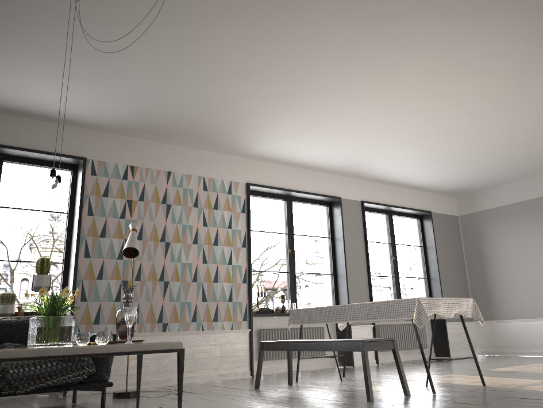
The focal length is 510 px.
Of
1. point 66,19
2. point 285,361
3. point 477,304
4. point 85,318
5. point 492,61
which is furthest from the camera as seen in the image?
point 477,304

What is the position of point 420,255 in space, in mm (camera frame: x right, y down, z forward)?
(2863, 986, 9784)

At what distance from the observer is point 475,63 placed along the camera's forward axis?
492cm

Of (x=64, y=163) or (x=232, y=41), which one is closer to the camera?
(x=232, y=41)

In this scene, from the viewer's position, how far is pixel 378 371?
6.86 meters

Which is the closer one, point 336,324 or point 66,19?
point 66,19

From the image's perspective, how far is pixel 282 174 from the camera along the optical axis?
784 cm

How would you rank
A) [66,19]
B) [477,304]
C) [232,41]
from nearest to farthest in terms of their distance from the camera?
[66,19] < [232,41] < [477,304]

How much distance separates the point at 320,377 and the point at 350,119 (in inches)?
124

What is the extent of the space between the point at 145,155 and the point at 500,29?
4391 millimetres

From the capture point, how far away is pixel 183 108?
18.8 feet

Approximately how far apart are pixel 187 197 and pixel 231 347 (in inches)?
80.1

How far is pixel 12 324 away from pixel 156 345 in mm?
1911

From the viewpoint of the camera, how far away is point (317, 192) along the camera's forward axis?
8167 mm

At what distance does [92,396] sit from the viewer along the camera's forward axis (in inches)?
210

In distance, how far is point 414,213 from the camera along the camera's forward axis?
9602 mm

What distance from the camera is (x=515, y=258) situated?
9.14 metres

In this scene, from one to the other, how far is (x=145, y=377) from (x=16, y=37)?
3.88 m

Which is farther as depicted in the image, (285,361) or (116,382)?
(285,361)

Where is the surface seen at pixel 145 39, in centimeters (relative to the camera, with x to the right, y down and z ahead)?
(-109, -142, 435)

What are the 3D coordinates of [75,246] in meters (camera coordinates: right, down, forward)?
(-2.22, 0.47, 5.86)

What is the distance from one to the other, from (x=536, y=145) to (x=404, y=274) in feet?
160

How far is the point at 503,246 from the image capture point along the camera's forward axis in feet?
30.6
